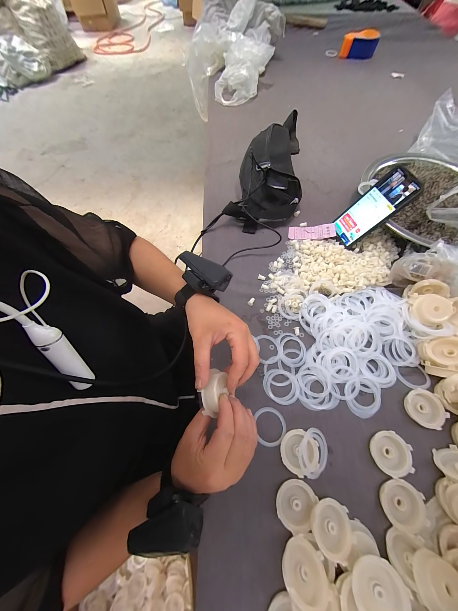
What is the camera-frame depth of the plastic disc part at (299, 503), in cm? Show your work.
Opposite edges: (295, 478), (295, 534)
Real size across the view ≈ 7.5 cm
Apparent size = 534 − 478 = 56 px
Focal length ≈ 200 px
Depth = focal length × real size ÷ apparent size = 200 × 7.5 ÷ 56 = 26.8 cm
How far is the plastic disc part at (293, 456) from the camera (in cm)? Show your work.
Opposite edges: (299, 428), (299, 477)
Real size across the view ≈ 7.2 cm
Apparent size = 477 − 428 = 49 px
Depth = focal length × real size ÷ apparent size = 200 × 7.2 ÷ 49 = 29.4 cm
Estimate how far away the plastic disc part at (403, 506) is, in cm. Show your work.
Opposite edges: (403, 479), (403, 531)
Real size across the view ≈ 7.0 cm
Apparent size = 531 − 479 = 52 px
Depth = focal length × real size ÷ apparent size = 200 × 7.0 ÷ 52 = 26.9 cm
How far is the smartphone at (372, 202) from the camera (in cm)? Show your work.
Opposite edges: (338, 240), (414, 175)
Real size across the view ≈ 20.7 cm
Apparent size = √((414 − 338)² + (240 − 175)²) = 100 px
Depth = focal length × real size ÷ apparent size = 200 × 20.7 ÷ 100 = 41.4 cm
